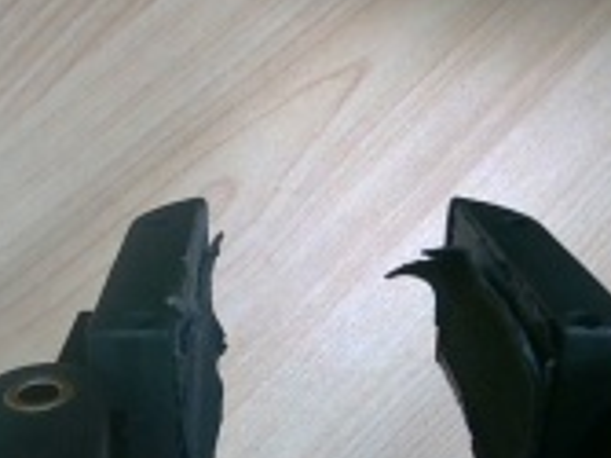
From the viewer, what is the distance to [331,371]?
0.213 metres

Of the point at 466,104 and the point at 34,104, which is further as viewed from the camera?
the point at 466,104

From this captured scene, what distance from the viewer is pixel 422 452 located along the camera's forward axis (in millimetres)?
219

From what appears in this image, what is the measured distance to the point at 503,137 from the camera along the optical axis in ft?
0.762

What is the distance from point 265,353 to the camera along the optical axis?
8.19 inches

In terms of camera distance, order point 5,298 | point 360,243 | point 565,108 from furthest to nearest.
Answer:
1. point 565,108
2. point 360,243
3. point 5,298

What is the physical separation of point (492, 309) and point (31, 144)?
137mm

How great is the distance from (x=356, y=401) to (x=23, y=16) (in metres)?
0.131

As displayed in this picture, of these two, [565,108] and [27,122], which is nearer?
[27,122]

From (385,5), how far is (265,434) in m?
0.121

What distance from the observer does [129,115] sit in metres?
0.202

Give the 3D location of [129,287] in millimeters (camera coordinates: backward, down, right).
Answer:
(-89, 7, -20)

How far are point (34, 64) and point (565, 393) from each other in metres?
0.159

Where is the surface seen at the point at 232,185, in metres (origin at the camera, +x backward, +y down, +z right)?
(-0.209, -0.011, -0.019)

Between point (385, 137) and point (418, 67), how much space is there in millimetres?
22

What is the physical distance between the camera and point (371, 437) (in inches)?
8.47

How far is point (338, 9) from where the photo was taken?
0.220 metres

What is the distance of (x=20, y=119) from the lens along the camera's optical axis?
194 millimetres

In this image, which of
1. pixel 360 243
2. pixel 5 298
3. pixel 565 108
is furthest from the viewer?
pixel 565 108

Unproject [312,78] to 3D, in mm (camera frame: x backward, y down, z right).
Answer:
(-217, -40, 2)

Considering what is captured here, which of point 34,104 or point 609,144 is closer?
point 34,104

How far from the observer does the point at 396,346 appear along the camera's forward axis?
0.718 ft

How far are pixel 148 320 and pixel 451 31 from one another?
6.74 inches
